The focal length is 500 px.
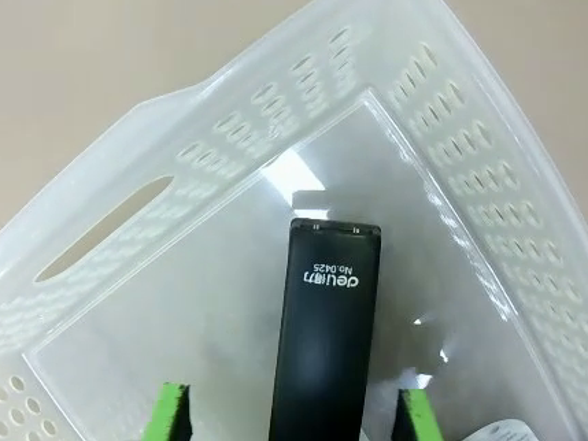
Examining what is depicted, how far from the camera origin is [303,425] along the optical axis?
0.468 feet

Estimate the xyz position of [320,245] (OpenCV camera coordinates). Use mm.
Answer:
(7, 7, 142)

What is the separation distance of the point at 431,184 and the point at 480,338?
2.27 inches

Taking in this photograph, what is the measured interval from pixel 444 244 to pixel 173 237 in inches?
3.96

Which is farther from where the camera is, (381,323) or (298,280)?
(381,323)

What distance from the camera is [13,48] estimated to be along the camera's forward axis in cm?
19.9

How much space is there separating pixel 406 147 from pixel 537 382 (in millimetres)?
99

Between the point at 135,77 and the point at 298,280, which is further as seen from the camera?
the point at 135,77

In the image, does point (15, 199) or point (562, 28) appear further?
point (15, 199)

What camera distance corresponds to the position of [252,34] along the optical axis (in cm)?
17.9

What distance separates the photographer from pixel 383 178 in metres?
0.17

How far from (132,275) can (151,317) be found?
0.02 meters

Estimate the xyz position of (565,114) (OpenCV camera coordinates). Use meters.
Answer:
(0.097, -0.039, 0.159)

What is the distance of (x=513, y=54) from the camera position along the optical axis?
0.16m

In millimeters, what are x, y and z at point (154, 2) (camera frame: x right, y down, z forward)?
(-55, -90, 185)

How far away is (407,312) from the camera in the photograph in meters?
0.17

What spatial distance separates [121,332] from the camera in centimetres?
19.4

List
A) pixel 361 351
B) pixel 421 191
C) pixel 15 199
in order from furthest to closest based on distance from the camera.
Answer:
pixel 15 199, pixel 421 191, pixel 361 351

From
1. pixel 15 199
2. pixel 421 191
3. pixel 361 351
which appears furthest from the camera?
pixel 15 199

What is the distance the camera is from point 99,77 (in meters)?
0.19

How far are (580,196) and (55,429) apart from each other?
23.9cm

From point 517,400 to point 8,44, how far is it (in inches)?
10.44

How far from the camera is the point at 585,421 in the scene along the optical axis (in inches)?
6.16
